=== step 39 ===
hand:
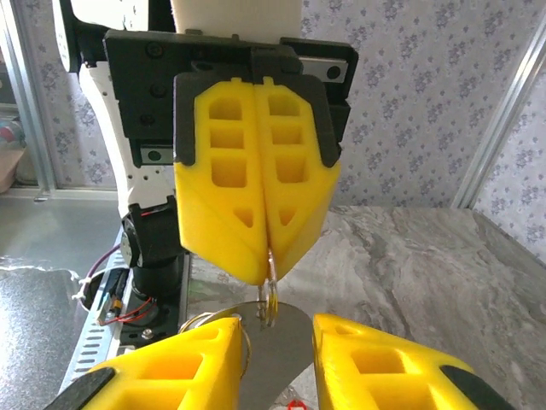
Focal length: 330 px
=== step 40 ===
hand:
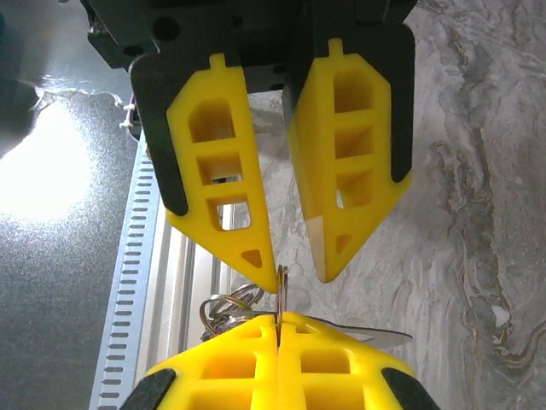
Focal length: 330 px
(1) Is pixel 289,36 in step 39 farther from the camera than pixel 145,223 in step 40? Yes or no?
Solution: no
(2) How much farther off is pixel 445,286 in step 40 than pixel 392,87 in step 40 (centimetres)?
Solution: 28.1
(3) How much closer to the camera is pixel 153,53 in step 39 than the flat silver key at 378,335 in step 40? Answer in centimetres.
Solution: 22.5
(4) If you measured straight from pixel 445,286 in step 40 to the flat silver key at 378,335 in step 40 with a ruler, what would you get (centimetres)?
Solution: 9.5
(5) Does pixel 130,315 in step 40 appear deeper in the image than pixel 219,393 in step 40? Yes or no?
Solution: yes
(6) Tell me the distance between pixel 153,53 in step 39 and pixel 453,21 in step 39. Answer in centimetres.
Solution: 76.2
